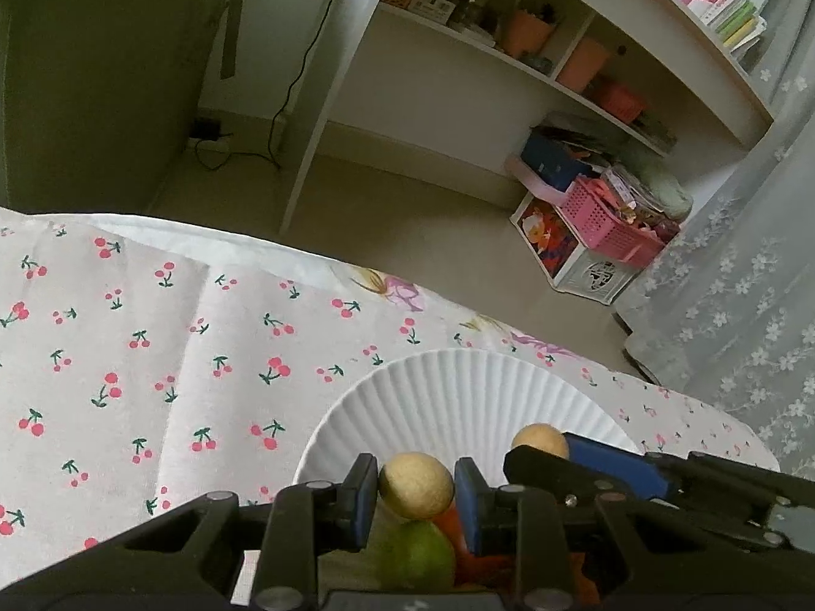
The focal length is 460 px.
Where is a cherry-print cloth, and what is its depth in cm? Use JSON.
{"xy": [92, 372], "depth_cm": 17.4}
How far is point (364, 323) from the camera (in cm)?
26.7
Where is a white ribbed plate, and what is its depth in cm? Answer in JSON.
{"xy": [429, 390], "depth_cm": 20.7}
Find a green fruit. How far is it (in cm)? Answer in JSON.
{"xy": [420, 556], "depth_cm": 14.8}
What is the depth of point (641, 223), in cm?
99.3
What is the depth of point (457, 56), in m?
0.945
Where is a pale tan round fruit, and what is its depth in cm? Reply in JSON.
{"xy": [415, 483], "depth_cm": 14.3}
